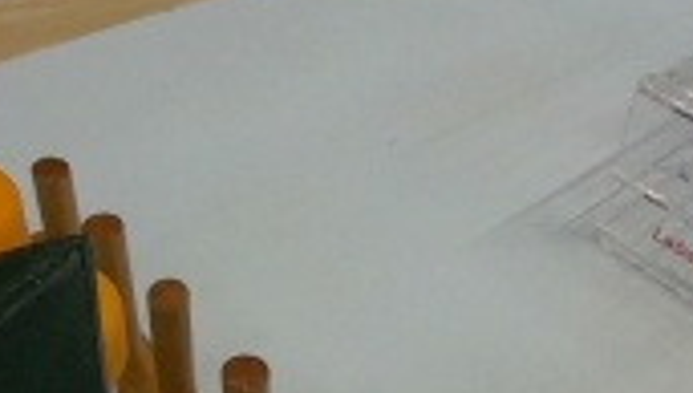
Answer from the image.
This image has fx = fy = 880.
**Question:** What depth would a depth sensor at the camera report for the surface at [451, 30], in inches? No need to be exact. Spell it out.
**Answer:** Eighteen inches.

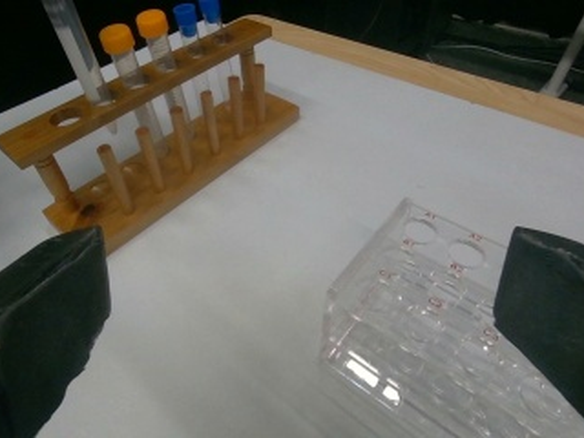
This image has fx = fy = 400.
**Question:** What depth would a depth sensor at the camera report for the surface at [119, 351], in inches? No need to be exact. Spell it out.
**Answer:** Nine inches.

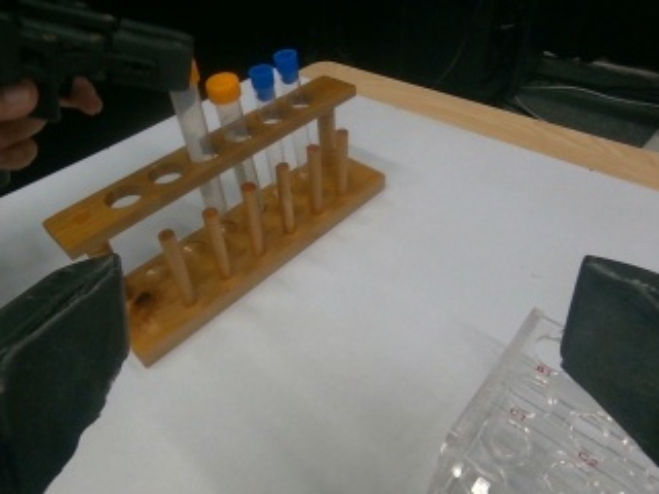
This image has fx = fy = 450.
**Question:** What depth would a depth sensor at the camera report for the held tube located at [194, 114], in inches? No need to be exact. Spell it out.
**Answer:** Ten inches.

